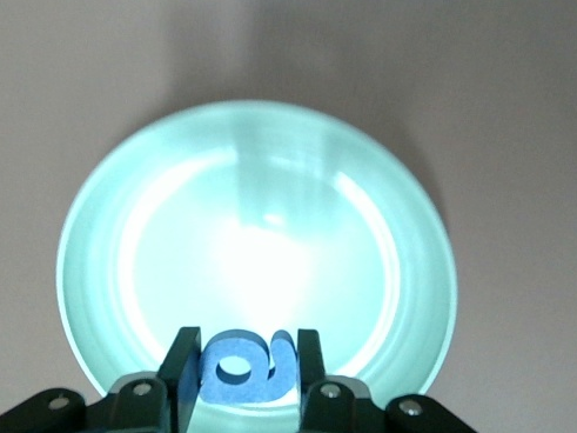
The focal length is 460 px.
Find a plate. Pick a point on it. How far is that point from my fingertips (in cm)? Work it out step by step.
Where the fingertips would meet: pixel (247, 367), depth: about 16.4 cm
Plate: pixel (263, 219), depth: about 23.7 cm
Ahead = object depth - fingertip depth = 23.7 - 16.4 = 7.3 cm
Right of the fingertips: about 0.4 cm
Down from the fingertips: about -5.0 cm
Straight-line distance = sqrt(ahead^2 + right^2 + down^2) = sqrt(7.3^2 + 0.4^2 + (-5.0)^2) = 8.9 cm
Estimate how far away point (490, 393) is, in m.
0.26
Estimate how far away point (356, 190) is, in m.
0.22
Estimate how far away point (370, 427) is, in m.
0.11
